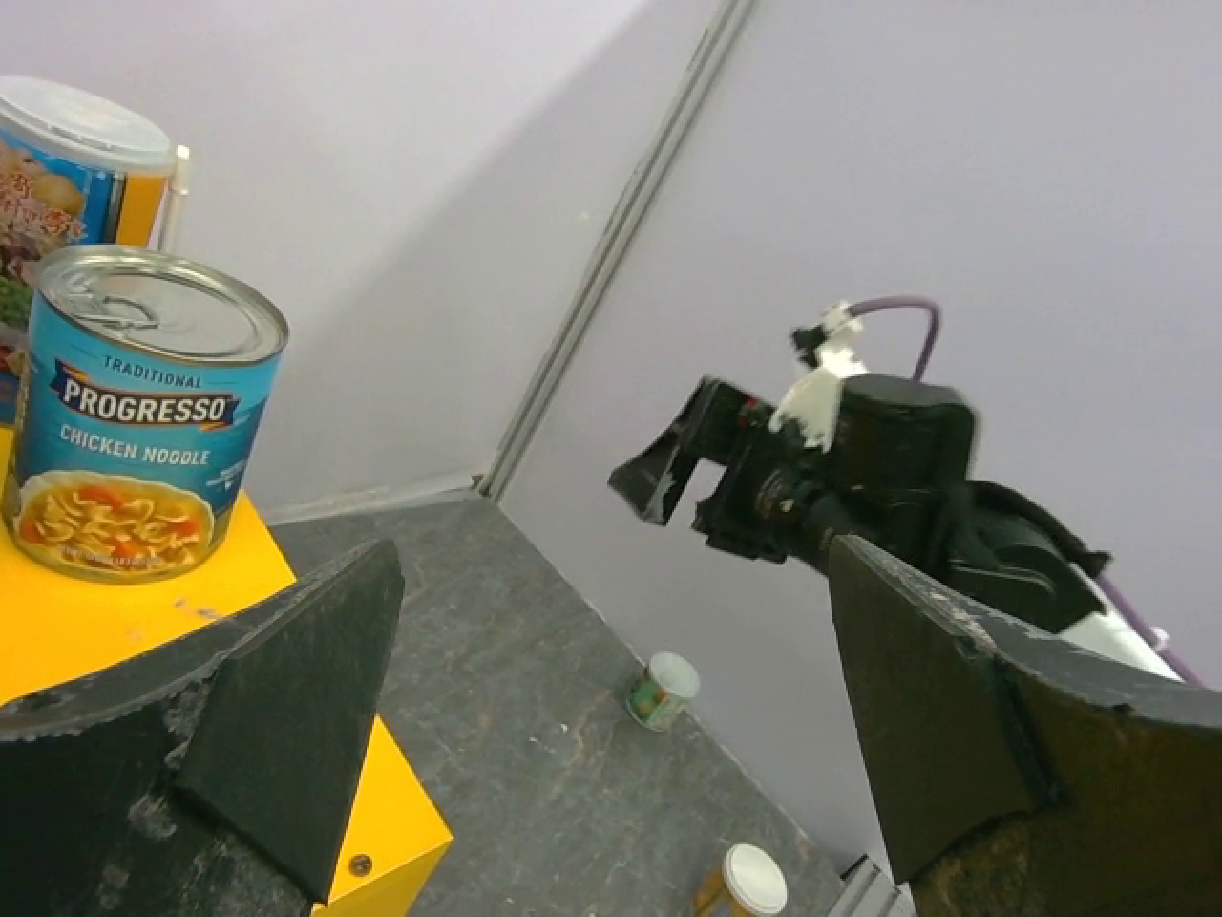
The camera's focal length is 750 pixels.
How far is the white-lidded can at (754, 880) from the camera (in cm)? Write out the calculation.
Actual span ≈ 7.2 cm
Endpoints: (707, 880), (783, 880)
Apparent span = 783 − 707 = 76 px
Depth = focal length × actual span / apparent span = 750 × 7.2 / 76 = 71.1 cm
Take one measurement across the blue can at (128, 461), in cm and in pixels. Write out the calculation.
Actual span ≈ 13.5 cm
Endpoints: (102, 579), (174, 256)
Apparent span = √((174 − 102)² + (579 − 256)²) = 331 px
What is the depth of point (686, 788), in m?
0.85
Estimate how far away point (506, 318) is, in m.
0.97
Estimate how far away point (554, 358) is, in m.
1.08
